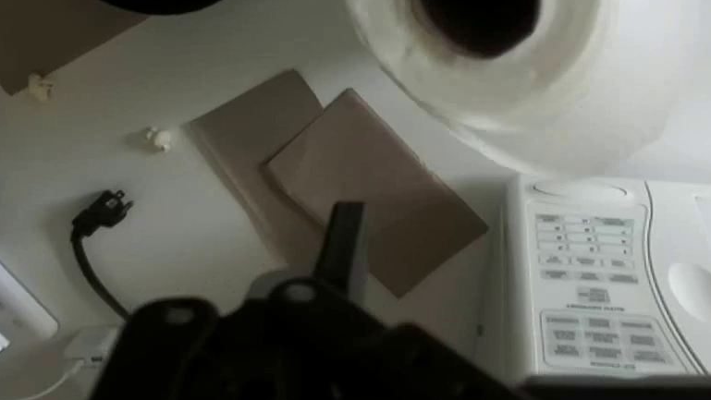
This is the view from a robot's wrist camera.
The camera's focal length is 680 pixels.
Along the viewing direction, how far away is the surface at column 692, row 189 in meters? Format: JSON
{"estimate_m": 0.467}
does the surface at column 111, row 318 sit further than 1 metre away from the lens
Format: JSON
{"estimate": false}
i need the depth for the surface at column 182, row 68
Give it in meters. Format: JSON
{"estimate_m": 0.534}
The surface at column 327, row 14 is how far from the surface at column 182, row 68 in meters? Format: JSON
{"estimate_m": 0.126}
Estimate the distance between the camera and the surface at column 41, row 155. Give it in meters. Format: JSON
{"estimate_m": 0.600}
